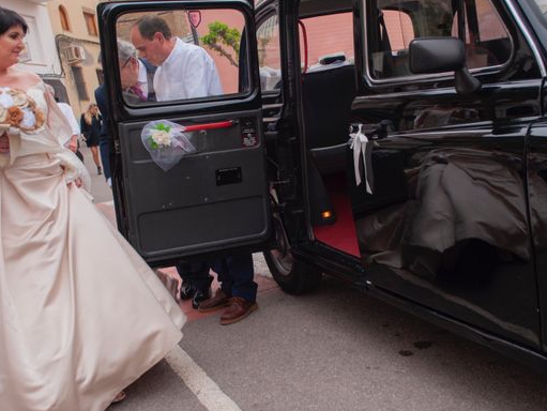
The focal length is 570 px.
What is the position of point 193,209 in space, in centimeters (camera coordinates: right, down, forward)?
(-51, 2, 362)

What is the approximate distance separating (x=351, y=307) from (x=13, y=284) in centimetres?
221

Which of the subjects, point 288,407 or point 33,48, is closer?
point 288,407

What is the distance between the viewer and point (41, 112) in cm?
310

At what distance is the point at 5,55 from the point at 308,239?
7.02ft

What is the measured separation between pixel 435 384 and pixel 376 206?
937 mm

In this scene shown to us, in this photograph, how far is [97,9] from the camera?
326 centimetres

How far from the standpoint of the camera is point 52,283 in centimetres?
294

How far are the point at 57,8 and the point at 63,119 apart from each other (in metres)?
27.0

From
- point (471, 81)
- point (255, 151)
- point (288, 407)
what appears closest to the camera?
point (471, 81)

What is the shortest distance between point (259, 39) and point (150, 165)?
4.69 feet

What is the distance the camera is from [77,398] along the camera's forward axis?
281 centimetres

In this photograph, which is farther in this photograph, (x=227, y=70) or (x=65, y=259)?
(x=227, y=70)

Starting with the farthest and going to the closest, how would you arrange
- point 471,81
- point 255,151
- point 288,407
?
point 255,151, point 288,407, point 471,81

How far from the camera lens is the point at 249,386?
10.2ft

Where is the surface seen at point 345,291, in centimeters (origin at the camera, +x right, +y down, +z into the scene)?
(54, 65, 436)

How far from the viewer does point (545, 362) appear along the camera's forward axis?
2.12 metres

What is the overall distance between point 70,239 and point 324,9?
2373mm

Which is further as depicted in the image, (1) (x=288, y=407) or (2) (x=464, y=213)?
(1) (x=288, y=407)

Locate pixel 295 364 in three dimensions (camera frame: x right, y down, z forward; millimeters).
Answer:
(128, 904, 3302)

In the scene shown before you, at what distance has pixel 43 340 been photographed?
282 centimetres

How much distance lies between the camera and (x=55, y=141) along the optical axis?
3233 millimetres

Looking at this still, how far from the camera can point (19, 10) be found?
2404 cm
